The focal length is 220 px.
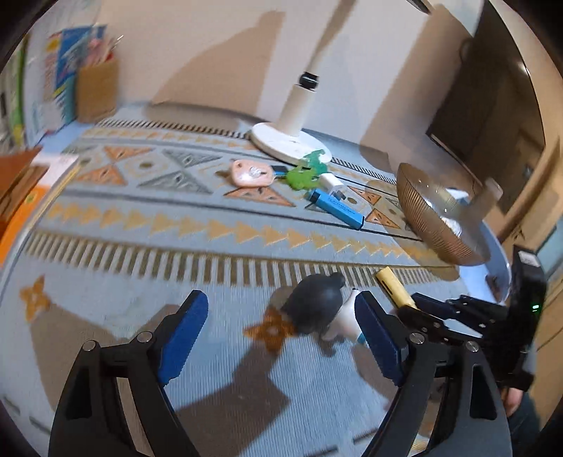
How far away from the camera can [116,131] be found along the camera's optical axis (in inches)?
9.97

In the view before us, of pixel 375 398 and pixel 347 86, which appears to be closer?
pixel 375 398

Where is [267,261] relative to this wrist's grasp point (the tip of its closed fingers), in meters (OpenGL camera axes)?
(-0.010, 0.011, -0.059)

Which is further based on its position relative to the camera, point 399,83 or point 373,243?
point 399,83

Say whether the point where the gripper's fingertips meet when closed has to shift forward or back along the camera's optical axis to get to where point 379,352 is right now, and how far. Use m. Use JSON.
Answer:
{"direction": "back", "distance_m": 0.055}

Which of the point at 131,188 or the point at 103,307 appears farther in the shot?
the point at 131,188

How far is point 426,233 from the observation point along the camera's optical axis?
284mm

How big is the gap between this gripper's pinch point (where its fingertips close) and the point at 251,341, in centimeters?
4.4

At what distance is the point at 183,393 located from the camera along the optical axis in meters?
0.096

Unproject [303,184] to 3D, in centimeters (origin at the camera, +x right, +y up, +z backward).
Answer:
(3.4, 6.8, -28.6)

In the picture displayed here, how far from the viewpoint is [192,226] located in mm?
186

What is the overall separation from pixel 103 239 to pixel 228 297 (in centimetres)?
12.1

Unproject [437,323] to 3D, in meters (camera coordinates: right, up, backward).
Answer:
(0.148, -0.083, -0.150)

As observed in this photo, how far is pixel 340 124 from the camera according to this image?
0.454m

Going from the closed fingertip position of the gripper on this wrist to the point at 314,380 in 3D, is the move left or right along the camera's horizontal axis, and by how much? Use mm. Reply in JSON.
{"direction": "right", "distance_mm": 25}

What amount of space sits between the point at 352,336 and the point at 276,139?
0.320 meters

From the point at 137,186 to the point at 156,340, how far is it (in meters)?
0.190

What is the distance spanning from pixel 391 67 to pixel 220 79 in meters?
0.385

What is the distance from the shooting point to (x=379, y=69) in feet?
1.125

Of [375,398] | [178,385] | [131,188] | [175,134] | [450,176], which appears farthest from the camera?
[450,176]

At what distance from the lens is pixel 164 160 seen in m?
0.239

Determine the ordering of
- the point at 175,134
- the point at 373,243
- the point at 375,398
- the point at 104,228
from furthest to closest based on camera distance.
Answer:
the point at 175,134, the point at 373,243, the point at 104,228, the point at 375,398

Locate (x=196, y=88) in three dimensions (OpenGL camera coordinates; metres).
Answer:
(-0.169, 0.302, -0.346)

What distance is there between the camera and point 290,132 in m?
0.381

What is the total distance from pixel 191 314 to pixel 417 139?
67.3 cm

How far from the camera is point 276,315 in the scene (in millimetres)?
157

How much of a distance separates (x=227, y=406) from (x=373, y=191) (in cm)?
40.8
